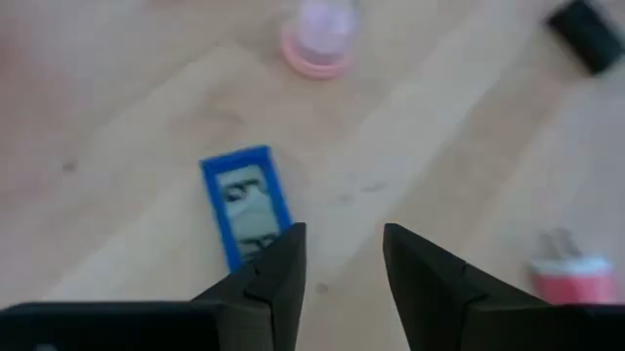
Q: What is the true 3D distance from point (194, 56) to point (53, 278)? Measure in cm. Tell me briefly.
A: Straight-line distance, point (194, 56) to point (53, 278): 12.9cm.
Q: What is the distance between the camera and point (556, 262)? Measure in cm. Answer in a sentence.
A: Relative to the camera, point (556, 262) sits at a depth of 19.2cm.
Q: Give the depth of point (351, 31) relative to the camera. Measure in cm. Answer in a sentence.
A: Point (351, 31) is at a depth of 20.0cm.
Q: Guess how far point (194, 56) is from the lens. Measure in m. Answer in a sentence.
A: From where the picture was taken, point (194, 56) is about 0.178m away.
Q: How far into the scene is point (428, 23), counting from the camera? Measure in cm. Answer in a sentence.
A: From the lens, point (428, 23) is about 22.0cm away.
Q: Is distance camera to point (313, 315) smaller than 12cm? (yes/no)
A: No.
